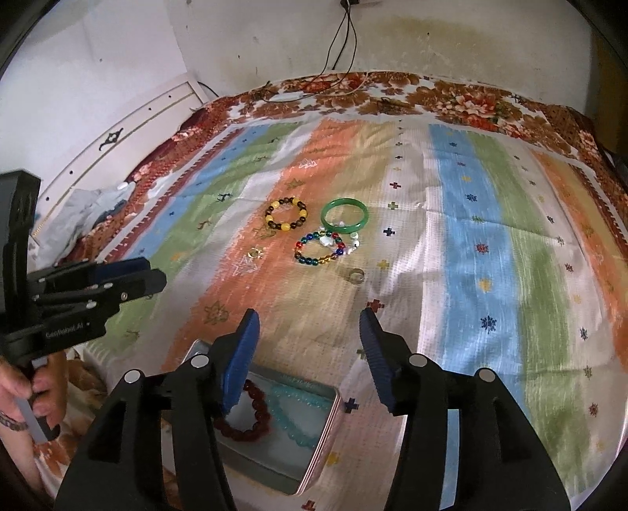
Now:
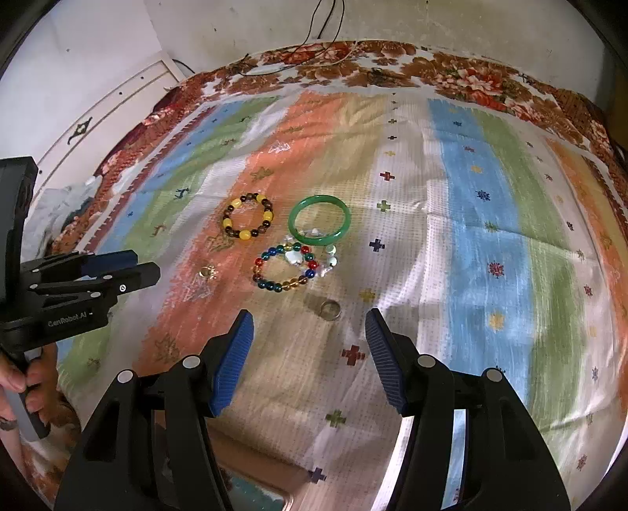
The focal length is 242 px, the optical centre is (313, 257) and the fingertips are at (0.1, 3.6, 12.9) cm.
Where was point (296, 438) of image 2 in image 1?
[333, 370]
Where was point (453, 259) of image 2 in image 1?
[447, 240]
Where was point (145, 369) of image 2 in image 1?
[191, 333]
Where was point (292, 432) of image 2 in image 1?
[330, 365]
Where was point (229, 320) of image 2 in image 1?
[275, 286]
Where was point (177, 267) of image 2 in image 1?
[226, 250]
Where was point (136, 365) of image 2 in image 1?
[184, 328]
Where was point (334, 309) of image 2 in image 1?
[359, 276]
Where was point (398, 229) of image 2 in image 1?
[404, 221]
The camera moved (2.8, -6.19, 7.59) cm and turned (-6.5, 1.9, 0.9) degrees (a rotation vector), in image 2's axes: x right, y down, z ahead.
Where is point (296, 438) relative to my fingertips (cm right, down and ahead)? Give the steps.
Match in image 1: (333, 370)
Lens distortion: too large to triangulate
Estimated depth ≈ 16.0 cm
Right of the camera ≈ -1.4 cm
Down from the camera ≈ 15.1 cm
Offset = (right, down, depth) - fingertips = (-1.4, 15.1, 16.0) - (0.1, 3.6, 12.9) = (-1.5, 11.5, 3.1) cm
Would closing now pinch that exact spot? no
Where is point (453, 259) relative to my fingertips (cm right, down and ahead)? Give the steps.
Match in image 1: (447, 240)
Lens distortion: too large to triangulate
Estimated depth ≈ 22.7 cm
Right of the camera ≈ 14.9 cm
Down from the camera ≈ 0.2 cm
Offset = (right, down, depth) - fingertips = (14.9, 0.2, 22.7) - (0.1, 3.6, 12.9) = (14.8, -3.4, 9.8) cm
Would closing now pinch that exact spot? no
